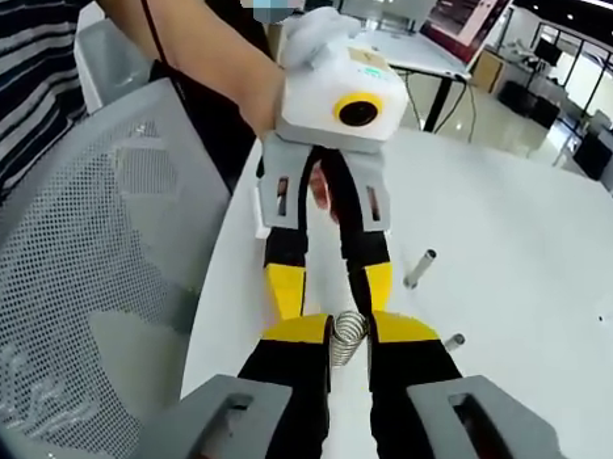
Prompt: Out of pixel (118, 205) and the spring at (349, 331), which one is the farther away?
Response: pixel (118, 205)

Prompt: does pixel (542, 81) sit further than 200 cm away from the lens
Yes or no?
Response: yes

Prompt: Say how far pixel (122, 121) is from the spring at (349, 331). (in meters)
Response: 0.240

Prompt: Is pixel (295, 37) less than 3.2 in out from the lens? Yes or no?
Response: no

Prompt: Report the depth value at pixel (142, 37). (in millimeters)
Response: 191

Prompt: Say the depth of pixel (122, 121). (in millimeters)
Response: 193

